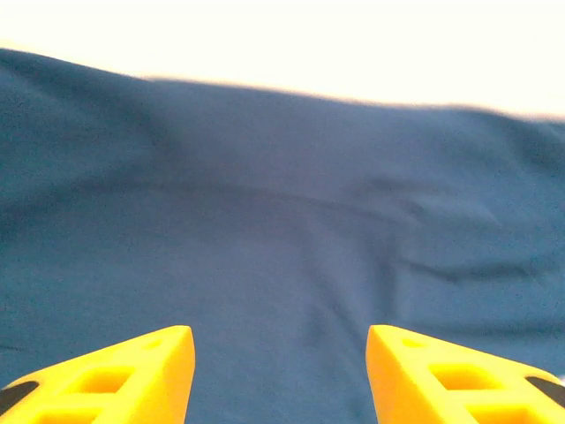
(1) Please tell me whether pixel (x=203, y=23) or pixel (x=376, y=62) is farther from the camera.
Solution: pixel (x=376, y=62)
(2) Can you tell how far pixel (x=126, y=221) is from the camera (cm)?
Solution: 17.4
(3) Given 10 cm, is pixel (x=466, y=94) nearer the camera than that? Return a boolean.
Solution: False
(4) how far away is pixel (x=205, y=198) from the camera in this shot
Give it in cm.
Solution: 18.9
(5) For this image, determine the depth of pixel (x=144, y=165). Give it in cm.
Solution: 17.8
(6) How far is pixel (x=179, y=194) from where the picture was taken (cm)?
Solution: 18.4
